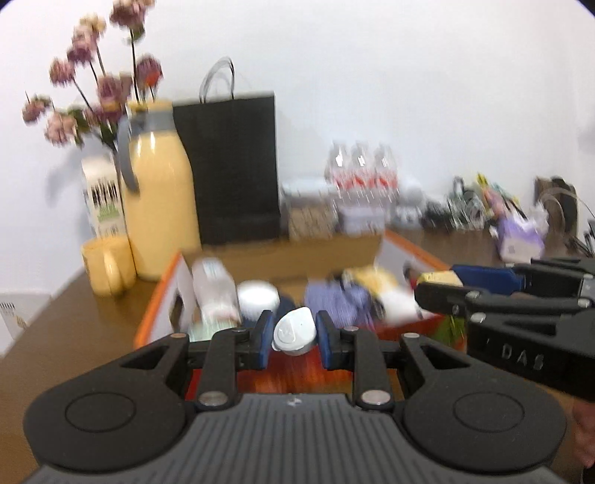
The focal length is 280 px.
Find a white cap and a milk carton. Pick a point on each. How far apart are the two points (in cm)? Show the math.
White cap: pixel (257, 296), depth ≈ 26.9 cm
Milk carton: pixel (100, 177), depth ≈ 45.0 cm
Gap in the image plane ≈ 40.8 cm
Depth gap = 45.0 − 26.9 = 18.1 cm
Total distance = √(gap in the image plane² + depth gap²) = √(40.8² + 18.1²) = 44.6 cm
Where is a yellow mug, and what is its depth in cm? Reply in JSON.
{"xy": [108, 256], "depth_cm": 37.0}
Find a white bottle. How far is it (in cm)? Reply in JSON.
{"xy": [215, 293], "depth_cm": 29.6}
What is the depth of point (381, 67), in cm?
61.1
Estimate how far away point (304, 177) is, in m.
0.693
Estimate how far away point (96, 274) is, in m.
0.378
